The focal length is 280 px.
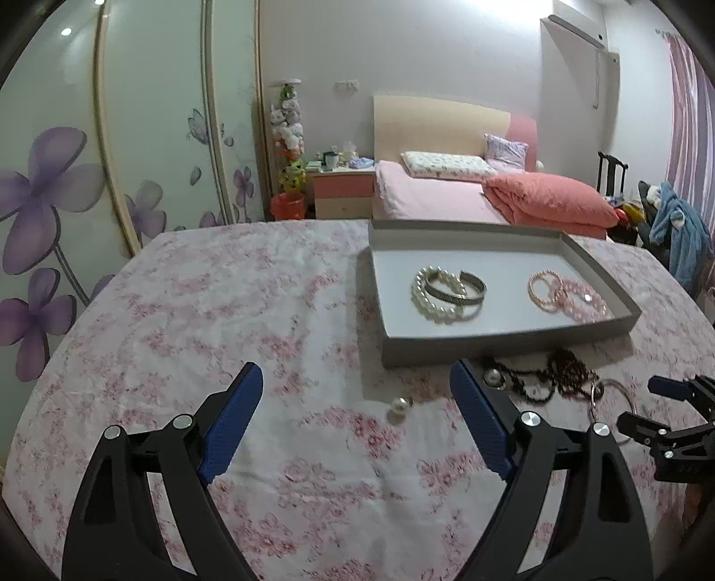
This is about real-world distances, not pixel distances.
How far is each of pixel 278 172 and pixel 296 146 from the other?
0.28 metres

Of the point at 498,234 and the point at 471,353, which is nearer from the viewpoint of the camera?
the point at 471,353

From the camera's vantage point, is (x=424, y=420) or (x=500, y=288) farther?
(x=500, y=288)

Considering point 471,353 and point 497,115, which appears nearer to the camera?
point 471,353

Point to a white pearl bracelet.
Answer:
(420, 291)

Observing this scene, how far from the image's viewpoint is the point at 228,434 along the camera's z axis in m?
0.07

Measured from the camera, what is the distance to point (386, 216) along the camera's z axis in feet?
4.49

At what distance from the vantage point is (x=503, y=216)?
1.23 m

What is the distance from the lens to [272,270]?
12.54 inches

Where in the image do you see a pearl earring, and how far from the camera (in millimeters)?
[399,409], 172 millimeters

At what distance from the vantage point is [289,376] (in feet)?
0.66

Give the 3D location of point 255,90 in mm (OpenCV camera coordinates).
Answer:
(-759, -1508, 1568)

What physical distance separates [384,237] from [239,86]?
178.0cm

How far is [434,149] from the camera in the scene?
192.0 centimetres

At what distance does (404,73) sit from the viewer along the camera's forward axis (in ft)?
5.31

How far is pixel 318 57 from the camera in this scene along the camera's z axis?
5.020 feet

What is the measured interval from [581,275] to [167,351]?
0.53 metres

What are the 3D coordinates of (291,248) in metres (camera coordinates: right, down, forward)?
(-0.087, -0.057, 0.360)

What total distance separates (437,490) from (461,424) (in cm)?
5.1
